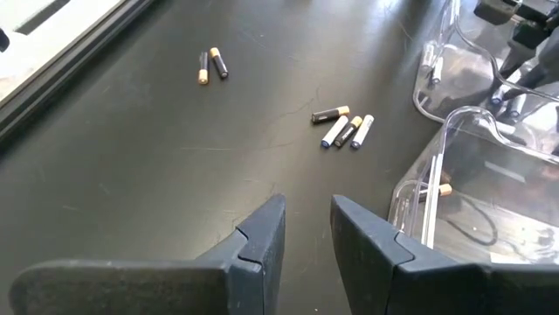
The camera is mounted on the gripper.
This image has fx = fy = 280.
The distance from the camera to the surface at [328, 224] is 270 millimeters.
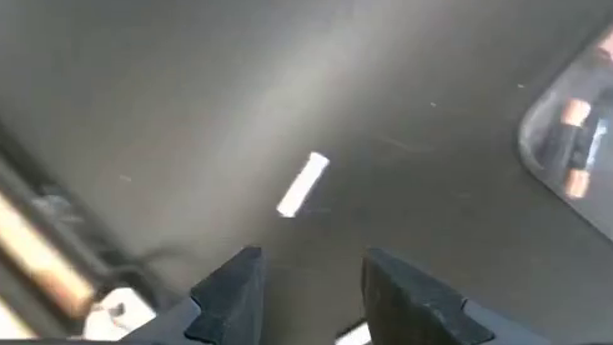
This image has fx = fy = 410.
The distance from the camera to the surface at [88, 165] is 269 millimeters.
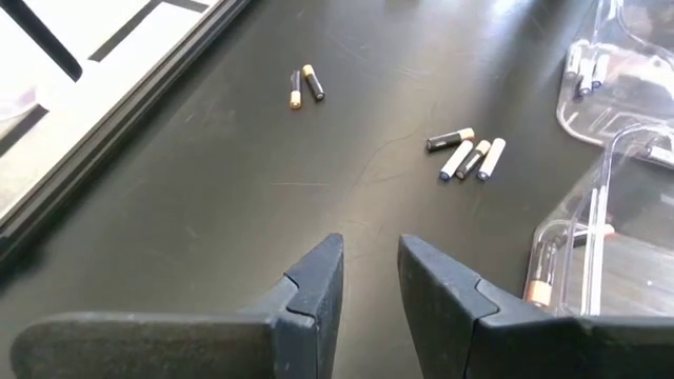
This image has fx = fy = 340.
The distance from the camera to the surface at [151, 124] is 346 millimeters.
